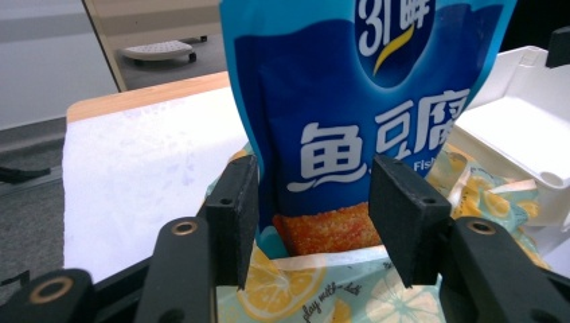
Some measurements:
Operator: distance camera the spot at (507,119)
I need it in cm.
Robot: 43.7 centimetres from the camera.
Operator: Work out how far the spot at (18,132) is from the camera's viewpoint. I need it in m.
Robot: Close to 1.251 metres.
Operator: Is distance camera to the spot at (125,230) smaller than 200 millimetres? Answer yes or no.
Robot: No
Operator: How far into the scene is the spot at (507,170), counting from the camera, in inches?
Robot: About 10.0 inches from the camera.
